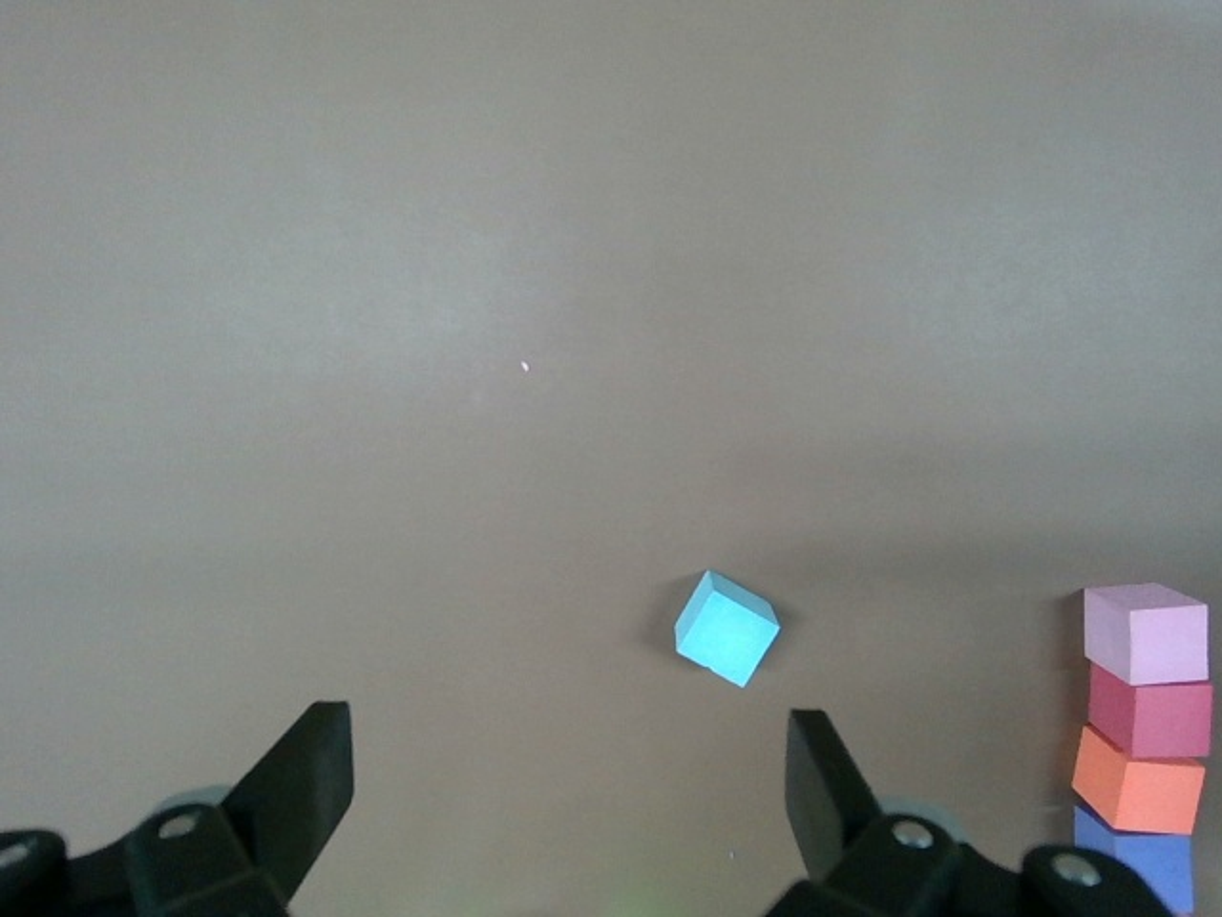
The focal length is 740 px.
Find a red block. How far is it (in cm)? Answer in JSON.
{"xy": [1152, 713], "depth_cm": 57.8}
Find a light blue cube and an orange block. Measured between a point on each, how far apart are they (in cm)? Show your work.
Light blue cube: at (726, 629), depth ≈ 58.2 cm
Orange block: at (1138, 782), depth ≈ 58.9 cm
Gap across the image ≈ 35.6 cm
Depth gap = 58.9 − 58.2 = 0.7 cm
Distance = √(gap across the image² + depth gap²) = √(35.6² + 0.7²) = 35.6 cm
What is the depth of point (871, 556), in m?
0.630
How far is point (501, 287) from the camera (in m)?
0.610
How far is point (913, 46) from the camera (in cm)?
57.3
